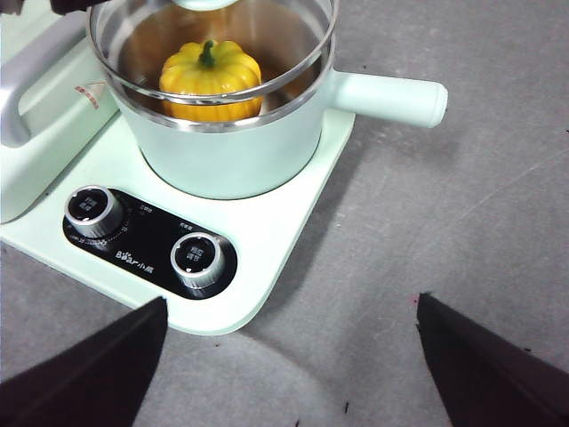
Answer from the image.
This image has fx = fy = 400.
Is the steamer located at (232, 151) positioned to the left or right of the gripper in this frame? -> Left
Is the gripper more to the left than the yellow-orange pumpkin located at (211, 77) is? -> No
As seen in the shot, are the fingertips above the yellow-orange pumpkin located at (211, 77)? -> No
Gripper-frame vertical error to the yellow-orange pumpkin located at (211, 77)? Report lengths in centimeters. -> Up 6 centimeters
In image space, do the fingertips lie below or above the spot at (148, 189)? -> Below
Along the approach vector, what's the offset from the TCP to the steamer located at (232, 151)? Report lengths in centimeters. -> About 15 centimeters
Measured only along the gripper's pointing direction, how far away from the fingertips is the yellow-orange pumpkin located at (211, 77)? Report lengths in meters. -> About 0.21 meters
